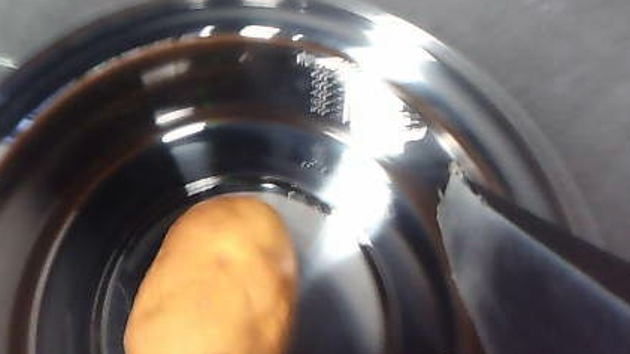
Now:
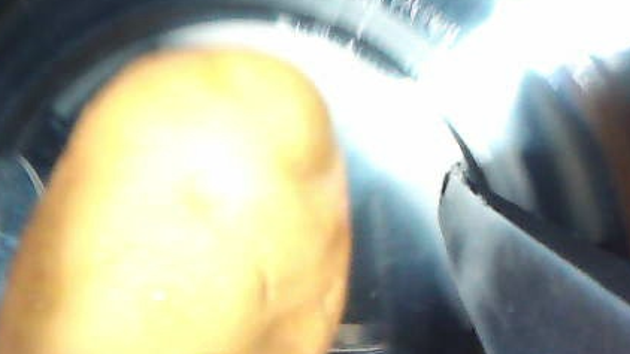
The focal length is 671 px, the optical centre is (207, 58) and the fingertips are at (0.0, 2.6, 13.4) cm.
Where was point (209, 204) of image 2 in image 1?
[223, 263]
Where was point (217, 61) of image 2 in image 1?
[231, 201]
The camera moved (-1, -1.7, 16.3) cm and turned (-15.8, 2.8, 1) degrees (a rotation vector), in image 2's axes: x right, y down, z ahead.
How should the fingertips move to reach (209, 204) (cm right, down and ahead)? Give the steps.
Match in image 1: (223, 263)
Lens distortion: small
With the camera's turn undone = (223, 263) rotated by (15.8, -2.8, -1) degrees = (192, 72)
Disparity in y = 72 - 204 = -132 px
Pixels from centre = 72 - 58 = 14 px
Depth = (focal length * move down - pixels from centre * move ahead) / disparity = (671 * (-1.7) - 14 * 16.3) / (-132) = (-1140.7 - 228.2) / (-132) = -1368.9 / (-132) = 10.4 cm
Right of the camera = (x - centre x) * depth / focal length = (209 - 207) * 10.4 / 671 = 0.0 cm
Down from the camera = (y - centre y) * depth / focal length = (204 - 58) * 10.4 / 671 = 2.3 cm
Offset = (right, down, depth) - fingertips = (0.0, 2.3, 10.4) - (0.0, 2.6, 13.4) = (0.0, -0.3, -3.0) cm
Is that point where the fingertips would close? maybe
